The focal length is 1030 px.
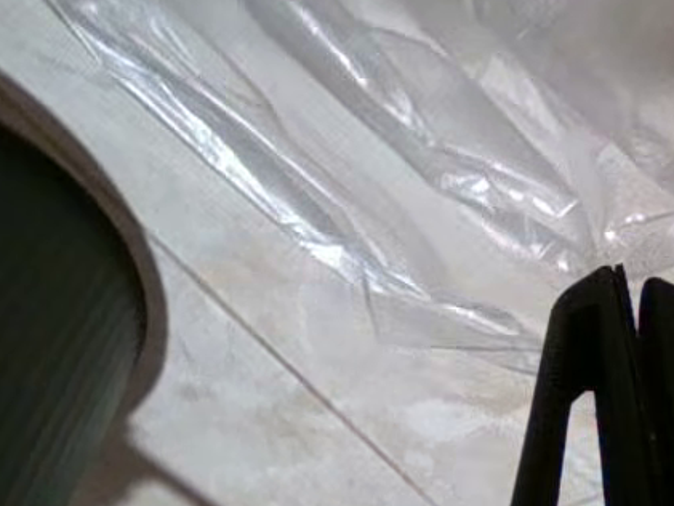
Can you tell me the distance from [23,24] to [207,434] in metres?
0.23

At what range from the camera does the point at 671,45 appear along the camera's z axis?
31.1 centimetres

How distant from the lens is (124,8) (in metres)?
0.43

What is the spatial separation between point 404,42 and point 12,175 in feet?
0.69

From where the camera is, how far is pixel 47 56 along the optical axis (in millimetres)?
466

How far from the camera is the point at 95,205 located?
50.7 centimetres

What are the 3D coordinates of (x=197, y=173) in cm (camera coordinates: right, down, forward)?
(-5.9, -3.3, 48.2)

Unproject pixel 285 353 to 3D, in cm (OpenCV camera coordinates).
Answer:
(-2.5, 5.1, 53.6)

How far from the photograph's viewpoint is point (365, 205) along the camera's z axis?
17.90 inches

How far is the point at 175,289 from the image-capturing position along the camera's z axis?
528mm

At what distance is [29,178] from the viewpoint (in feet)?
1.60

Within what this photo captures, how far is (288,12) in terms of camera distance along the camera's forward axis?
0.36 m

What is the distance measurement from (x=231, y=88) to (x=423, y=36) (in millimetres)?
112

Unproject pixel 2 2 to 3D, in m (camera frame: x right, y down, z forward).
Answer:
(-0.128, -0.097, 0.457)

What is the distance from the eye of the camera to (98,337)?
18.90 inches

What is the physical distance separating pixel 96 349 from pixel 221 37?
5.97 inches
